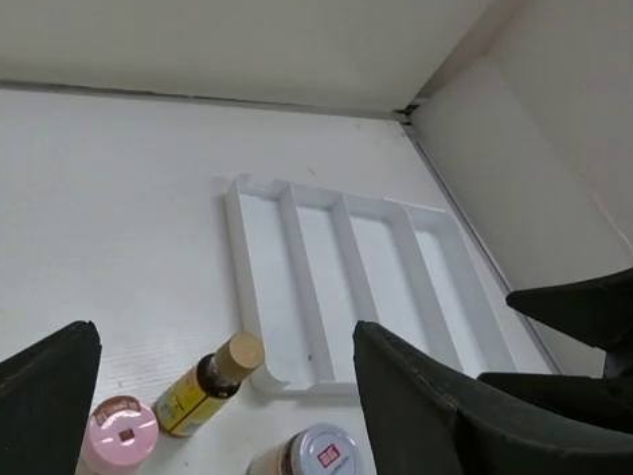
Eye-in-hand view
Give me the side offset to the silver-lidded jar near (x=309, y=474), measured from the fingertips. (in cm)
5.4 centimeters right.

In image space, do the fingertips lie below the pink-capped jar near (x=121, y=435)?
No.

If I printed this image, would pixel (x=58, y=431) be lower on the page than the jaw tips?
Yes.

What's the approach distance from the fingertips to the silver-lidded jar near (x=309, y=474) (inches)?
2.0 inches.

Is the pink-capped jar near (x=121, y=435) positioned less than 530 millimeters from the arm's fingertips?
Yes.

